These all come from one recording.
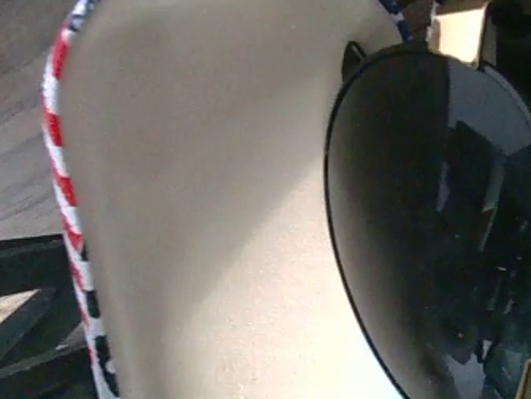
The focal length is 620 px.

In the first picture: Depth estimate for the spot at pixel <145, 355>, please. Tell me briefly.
I'd estimate 103 millimeters.
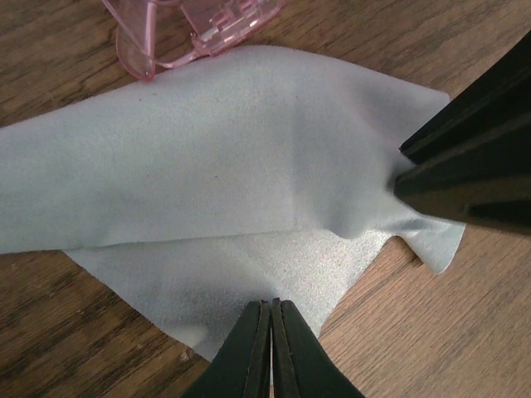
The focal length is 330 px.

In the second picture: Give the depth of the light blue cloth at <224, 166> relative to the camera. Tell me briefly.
The depth is 89 millimeters.
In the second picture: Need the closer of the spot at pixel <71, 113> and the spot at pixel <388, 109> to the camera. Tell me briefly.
Going with the spot at pixel <71, 113>.
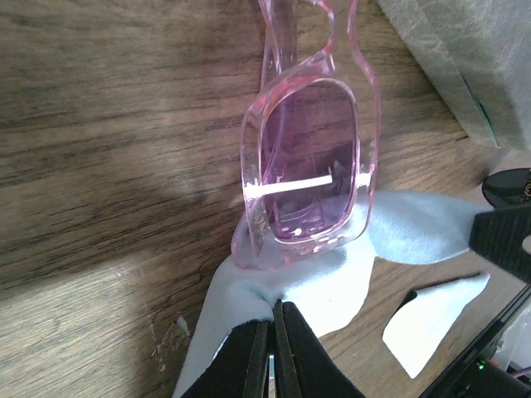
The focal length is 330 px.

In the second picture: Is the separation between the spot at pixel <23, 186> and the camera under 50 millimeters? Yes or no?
No
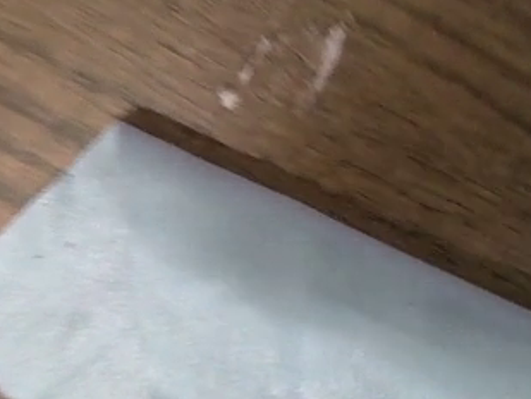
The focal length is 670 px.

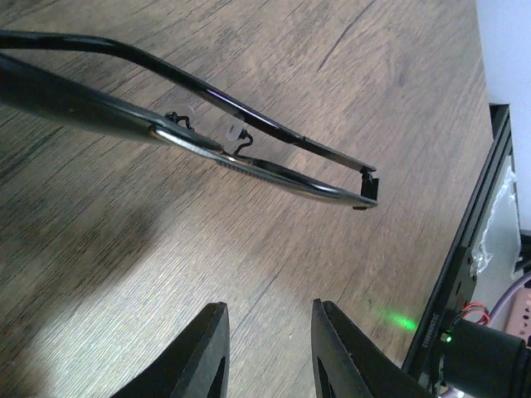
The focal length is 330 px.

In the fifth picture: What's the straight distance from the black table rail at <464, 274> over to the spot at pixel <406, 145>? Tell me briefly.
Approximately 184 millimeters.
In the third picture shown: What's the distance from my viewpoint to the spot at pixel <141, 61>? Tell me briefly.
82 millimeters.
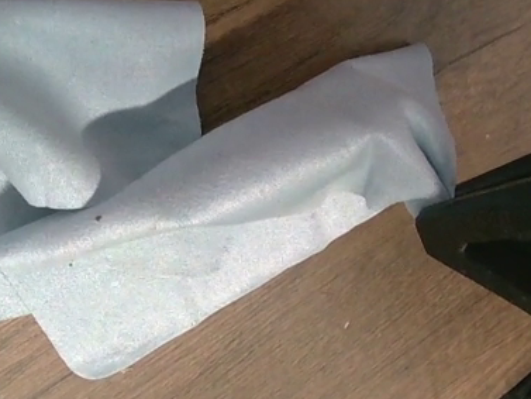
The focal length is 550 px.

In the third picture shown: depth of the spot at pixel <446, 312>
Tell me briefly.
That's 306 millimeters.
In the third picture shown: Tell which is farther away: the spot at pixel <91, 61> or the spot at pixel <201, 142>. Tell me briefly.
My answer is the spot at pixel <201, 142>.
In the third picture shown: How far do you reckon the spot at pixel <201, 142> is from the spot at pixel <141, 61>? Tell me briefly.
roughly 28 millimeters
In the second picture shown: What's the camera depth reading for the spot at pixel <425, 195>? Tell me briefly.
I'd estimate 74 millimeters.
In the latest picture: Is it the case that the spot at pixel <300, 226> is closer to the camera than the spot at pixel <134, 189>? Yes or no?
No
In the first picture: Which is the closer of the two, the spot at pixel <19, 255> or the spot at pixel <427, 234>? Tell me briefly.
That's the spot at pixel <427, 234>.
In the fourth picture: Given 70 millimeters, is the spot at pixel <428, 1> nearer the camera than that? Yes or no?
No
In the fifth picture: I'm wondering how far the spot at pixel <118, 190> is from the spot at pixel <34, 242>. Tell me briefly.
Estimated: 27 millimeters.
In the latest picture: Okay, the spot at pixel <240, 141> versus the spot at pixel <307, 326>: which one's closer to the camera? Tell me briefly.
The spot at pixel <240, 141>, it seems.
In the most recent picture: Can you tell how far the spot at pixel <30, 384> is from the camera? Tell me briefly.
That's 153 millimeters.
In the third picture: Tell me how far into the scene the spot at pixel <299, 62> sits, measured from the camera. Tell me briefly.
Its depth is about 111 millimeters.
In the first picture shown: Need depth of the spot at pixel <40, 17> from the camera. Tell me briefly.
Looks like 159 millimeters.
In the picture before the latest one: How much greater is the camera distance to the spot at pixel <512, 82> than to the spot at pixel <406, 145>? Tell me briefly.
My estimate is 150 millimeters.
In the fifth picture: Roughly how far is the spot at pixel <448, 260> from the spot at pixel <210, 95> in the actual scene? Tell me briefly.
About 325 millimeters apart.
